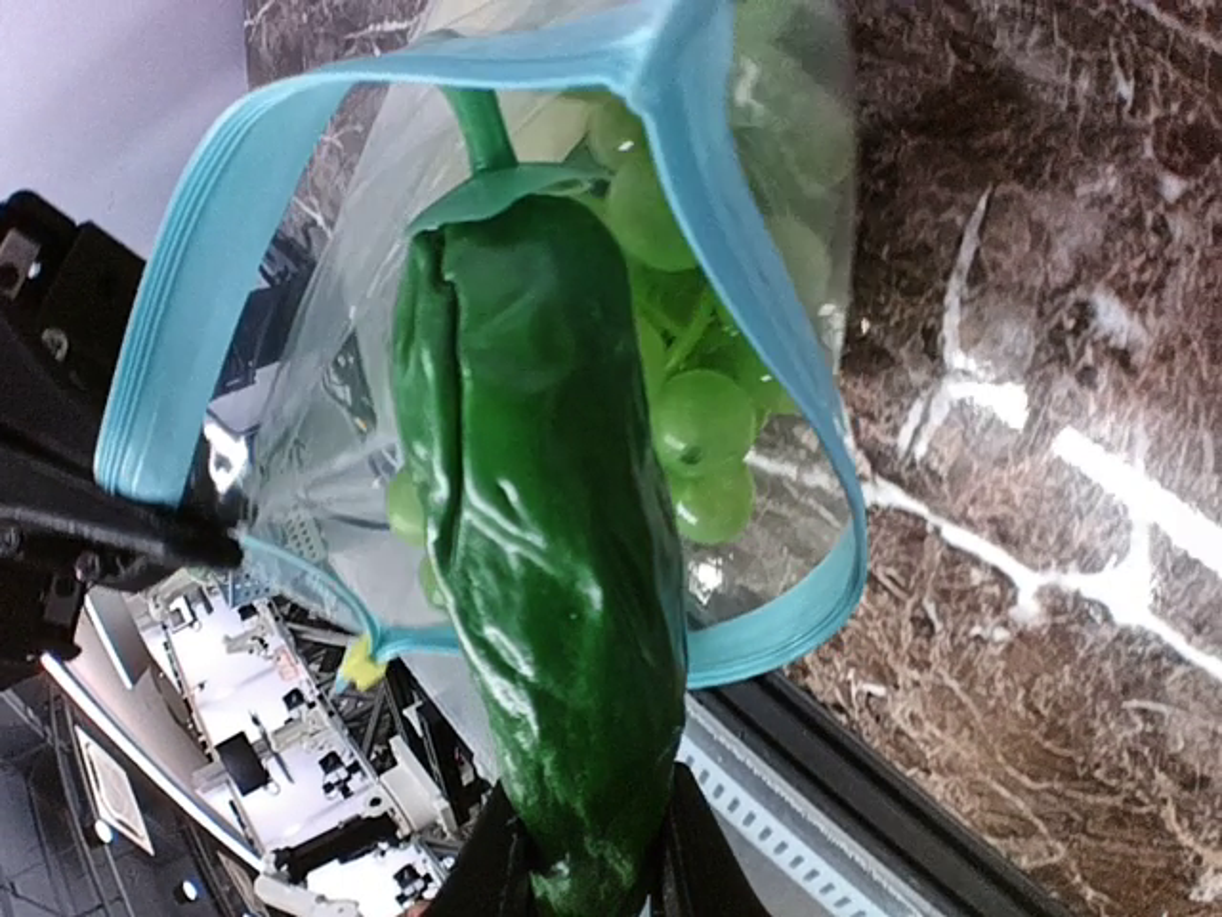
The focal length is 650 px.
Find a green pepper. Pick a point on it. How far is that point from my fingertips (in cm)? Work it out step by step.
Where the fingertips would meet: pixel (595, 791), depth ≈ 9.4 cm
Green pepper: pixel (520, 390), depth ≈ 5.5 cm
Ahead = object depth - fingertip depth = 5.5 - 9.4 = -3.9 cm
Right of the fingertips ≈ -0.7 cm
Down from the fingertips ≈ -5.8 cm
Distance = √(ahead² + right² + down²) = √((-3.9)² + (-0.7)² + (-5.8)²) = 7.0 cm
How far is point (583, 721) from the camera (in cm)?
6.2
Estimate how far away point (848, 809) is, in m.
0.231
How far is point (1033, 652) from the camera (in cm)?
14.5
